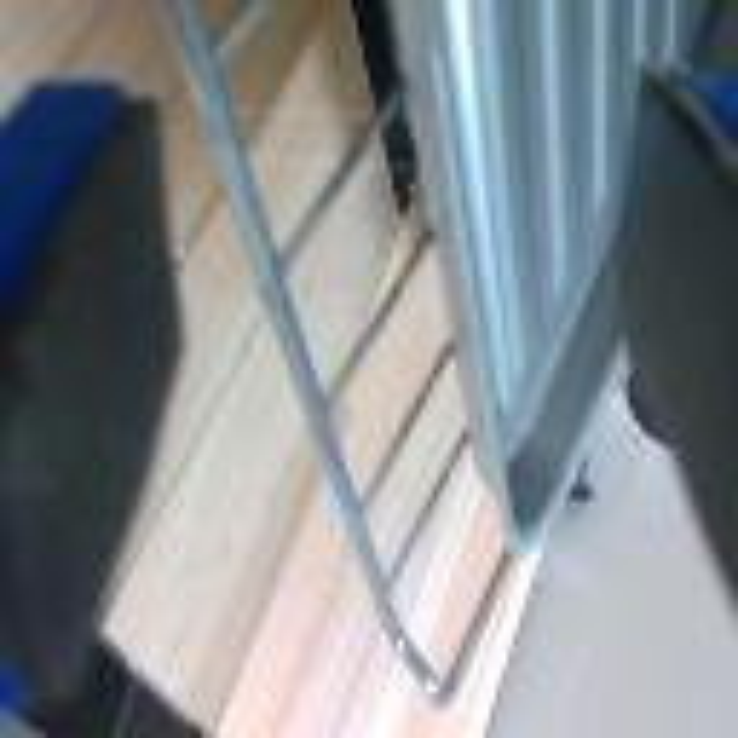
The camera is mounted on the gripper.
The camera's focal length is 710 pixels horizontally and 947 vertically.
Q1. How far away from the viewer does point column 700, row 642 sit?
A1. The camera is 583 mm from point column 700, row 642.

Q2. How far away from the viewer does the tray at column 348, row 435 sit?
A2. The camera is 298 mm from the tray at column 348, row 435.

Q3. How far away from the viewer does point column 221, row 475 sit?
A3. The camera is 237 mm from point column 221, row 475.

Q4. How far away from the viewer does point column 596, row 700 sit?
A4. The camera is 594 mm from point column 596, row 700.

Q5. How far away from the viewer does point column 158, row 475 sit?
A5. The camera is 213 mm from point column 158, row 475.

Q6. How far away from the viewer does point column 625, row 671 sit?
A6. The camera is 593 mm from point column 625, row 671.

